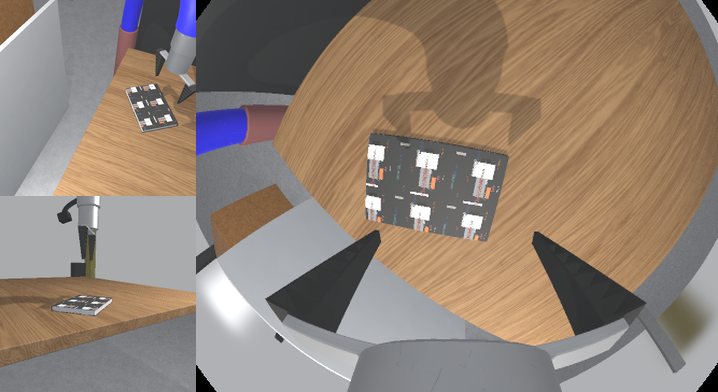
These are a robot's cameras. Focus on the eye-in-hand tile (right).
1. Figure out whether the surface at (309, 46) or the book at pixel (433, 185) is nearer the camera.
book at pixel (433, 185)
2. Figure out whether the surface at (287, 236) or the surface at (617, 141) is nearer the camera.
surface at (617, 141)
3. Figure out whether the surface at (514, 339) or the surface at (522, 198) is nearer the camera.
surface at (522, 198)
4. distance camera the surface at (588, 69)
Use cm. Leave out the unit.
19.8
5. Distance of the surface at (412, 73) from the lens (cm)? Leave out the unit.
21.3
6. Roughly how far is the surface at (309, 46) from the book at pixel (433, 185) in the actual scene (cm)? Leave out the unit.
53.7
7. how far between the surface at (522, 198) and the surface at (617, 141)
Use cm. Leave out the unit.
19.4
